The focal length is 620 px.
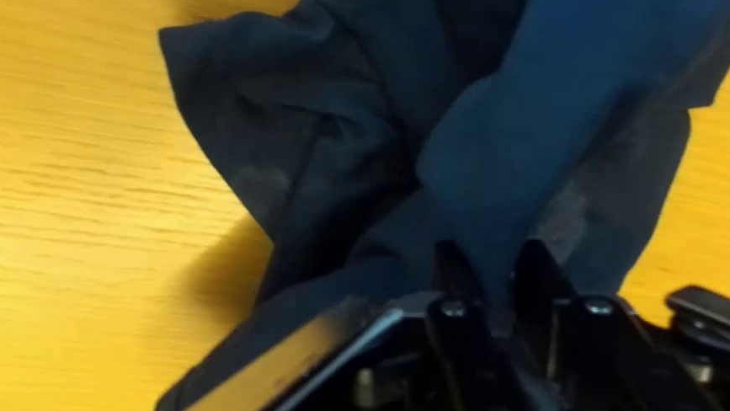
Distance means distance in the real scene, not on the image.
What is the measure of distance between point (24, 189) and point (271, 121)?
9.5 centimetres

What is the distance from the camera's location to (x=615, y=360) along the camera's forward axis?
0.333 feet

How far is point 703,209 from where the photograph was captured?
0.891 feet

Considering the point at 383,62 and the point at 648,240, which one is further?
the point at 648,240

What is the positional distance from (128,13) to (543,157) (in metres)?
0.15

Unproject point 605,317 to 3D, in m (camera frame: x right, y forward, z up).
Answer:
(0.047, 0.118, -0.022)

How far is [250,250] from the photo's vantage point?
0.26 m

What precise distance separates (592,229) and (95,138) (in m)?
0.20

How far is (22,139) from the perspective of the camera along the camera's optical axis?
22.6 cm

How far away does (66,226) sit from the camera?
241mm

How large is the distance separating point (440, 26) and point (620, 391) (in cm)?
15.1

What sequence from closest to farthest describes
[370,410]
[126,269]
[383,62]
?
[370,410], [383,62], [126,269]

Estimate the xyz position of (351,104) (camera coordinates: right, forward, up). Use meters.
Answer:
(-0.005, 0.223, 0.036)

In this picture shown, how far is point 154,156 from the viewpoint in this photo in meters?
0.23

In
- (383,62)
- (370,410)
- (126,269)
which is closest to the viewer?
(370,410)

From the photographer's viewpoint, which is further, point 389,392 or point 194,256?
point 194,256

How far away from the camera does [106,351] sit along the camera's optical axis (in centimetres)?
26.7

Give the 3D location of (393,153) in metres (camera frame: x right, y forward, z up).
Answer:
(0.011, 0.233, 0.019)

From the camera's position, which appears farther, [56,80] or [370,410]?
[56,80]

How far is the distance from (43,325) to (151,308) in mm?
43

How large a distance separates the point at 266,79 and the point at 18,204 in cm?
10.5

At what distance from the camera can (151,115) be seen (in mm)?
227

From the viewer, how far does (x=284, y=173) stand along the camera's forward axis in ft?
0.77
